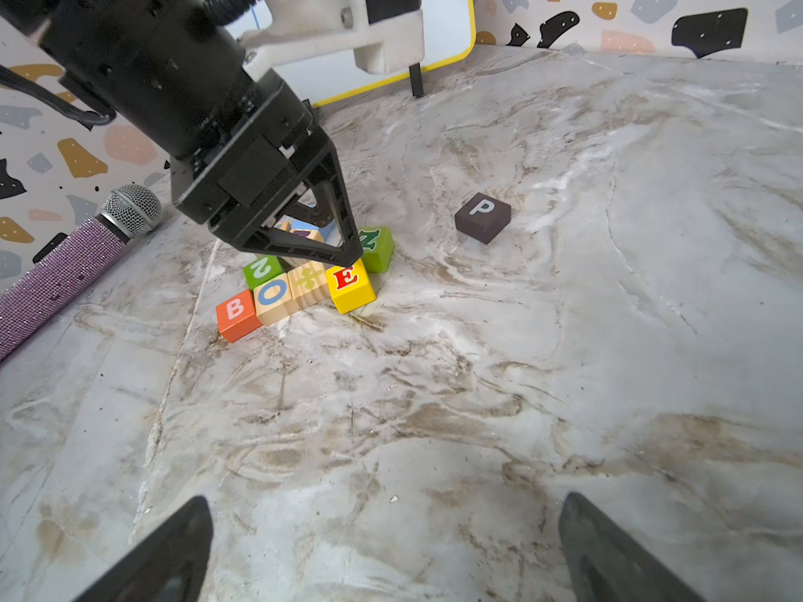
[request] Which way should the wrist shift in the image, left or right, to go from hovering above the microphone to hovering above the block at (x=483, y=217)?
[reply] Right
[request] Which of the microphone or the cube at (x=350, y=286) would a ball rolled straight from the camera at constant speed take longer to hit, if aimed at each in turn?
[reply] The microphone
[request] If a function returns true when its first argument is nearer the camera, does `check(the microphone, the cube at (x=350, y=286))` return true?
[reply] No
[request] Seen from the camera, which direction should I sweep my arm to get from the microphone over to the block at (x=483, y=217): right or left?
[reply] Right
